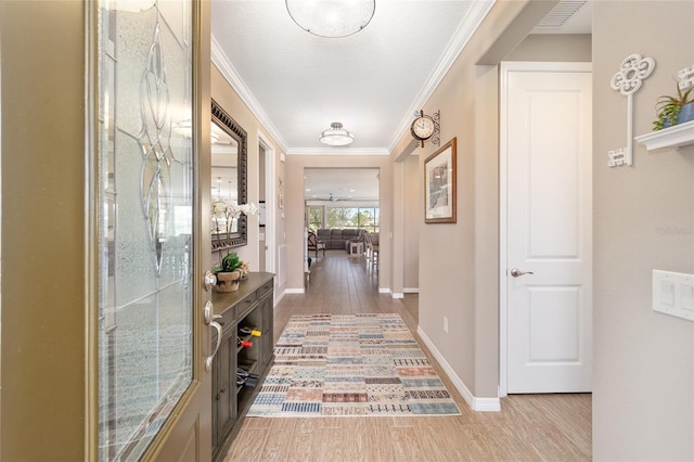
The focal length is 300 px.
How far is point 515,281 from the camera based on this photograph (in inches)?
82.1

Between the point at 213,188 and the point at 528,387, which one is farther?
the point at 213,188

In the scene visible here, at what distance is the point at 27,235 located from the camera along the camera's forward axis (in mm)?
374

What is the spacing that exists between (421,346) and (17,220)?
308 cm

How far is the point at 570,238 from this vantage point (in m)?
2.07

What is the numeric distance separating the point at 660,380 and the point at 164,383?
4.47 feet

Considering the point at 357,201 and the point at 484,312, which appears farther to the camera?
the point at 357,201

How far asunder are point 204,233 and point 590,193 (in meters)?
2.39

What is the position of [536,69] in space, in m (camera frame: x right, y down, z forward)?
(1.29, -1.10, 2.06)

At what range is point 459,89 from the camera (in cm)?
218

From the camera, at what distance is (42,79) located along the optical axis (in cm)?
39

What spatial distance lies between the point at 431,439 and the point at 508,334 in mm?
873

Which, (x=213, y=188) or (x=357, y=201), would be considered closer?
(x=213, y=188)

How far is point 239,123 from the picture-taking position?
288 centimetres

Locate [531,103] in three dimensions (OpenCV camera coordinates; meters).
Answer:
(1.27, -0.87, 2.07)

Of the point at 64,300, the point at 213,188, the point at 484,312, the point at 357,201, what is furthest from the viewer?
the point at 357,201

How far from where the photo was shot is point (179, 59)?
82 centimetres

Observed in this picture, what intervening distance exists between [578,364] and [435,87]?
242cm

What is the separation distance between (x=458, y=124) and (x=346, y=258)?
8840 millimetres

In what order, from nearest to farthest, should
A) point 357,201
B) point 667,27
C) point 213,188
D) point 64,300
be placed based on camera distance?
point 64,300 → point 667,27 → point 213,188 → point 357,201

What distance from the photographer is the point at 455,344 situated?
7.50ft

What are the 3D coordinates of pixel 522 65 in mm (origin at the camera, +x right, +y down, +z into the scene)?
(1193, -1127, 2062)

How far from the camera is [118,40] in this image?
572mm
